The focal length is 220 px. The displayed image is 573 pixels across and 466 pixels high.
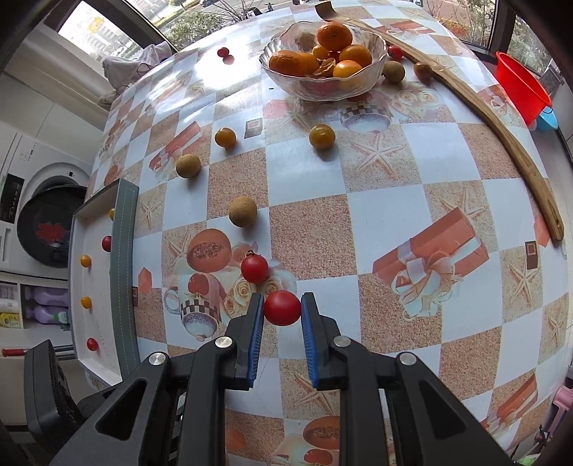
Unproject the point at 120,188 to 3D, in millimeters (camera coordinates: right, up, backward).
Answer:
(-209, 75, -225)

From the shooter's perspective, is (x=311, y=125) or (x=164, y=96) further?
(x=164, y=96)

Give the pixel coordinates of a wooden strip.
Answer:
(501,136)

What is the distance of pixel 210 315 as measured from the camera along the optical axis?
18.9 centimetres

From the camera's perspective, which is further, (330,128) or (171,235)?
(171,235)

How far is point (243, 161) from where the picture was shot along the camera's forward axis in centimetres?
20.3

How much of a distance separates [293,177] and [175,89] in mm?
311

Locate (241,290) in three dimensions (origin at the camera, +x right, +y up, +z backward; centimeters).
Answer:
(-3.3, -3.8, -18.2)

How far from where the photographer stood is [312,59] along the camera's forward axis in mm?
167

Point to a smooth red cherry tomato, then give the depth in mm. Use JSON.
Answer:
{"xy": [282, 308], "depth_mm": 118}

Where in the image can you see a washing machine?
(39, 226)

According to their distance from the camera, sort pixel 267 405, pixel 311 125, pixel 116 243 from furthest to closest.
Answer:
pixel 116 243 > pixel 311 125 > pixel 267 405

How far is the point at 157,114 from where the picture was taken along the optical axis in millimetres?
282

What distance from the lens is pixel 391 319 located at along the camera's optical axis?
0.141 metres

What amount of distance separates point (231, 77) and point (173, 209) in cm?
20.3

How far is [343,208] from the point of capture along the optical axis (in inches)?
6.51

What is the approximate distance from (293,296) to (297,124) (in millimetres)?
161

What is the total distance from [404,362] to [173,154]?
304 millimetres

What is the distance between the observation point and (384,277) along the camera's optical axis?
0.147 meters

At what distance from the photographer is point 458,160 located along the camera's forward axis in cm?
13.6

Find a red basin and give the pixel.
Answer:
(521, 88)
